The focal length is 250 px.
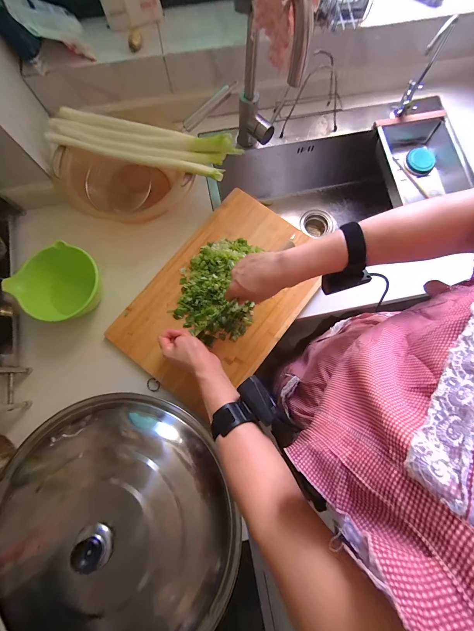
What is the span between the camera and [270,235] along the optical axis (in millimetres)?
594

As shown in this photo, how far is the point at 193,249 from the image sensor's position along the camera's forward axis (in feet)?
1.93

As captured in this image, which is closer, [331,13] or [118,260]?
[331,13]

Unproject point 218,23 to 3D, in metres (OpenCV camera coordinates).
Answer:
(-0.044, -0.690, 0.593)

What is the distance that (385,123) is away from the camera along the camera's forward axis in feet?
2.19

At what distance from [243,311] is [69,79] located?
25.14 inches

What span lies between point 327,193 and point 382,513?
35.90 inches

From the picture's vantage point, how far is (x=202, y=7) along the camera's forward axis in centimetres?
57.3

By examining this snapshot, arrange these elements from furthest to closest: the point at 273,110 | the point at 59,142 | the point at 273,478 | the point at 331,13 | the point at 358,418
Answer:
the point at 273,110, the point at 59,142, the point at 331,13, the point at 273,478, the point at 358,418

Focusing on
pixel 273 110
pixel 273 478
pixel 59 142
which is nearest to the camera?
pixel 273 478

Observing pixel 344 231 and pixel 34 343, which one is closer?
pixel 344 231

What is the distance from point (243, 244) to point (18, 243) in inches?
21.39

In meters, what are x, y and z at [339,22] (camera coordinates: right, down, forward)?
(0.177, -0.507, 0.433)

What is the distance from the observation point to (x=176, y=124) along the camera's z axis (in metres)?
0.68

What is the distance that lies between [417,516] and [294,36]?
1.612ft

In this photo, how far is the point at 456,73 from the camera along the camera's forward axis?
72.3cm

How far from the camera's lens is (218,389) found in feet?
1.33

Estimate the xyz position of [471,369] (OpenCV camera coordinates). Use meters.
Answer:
(0.155, 0.036, 0.166)

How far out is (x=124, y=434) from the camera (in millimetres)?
437

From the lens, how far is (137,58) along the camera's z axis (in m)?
0.54

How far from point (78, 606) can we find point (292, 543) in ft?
1.45

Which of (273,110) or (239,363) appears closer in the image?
(239,363)

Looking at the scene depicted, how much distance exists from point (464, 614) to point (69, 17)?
95.1 cm
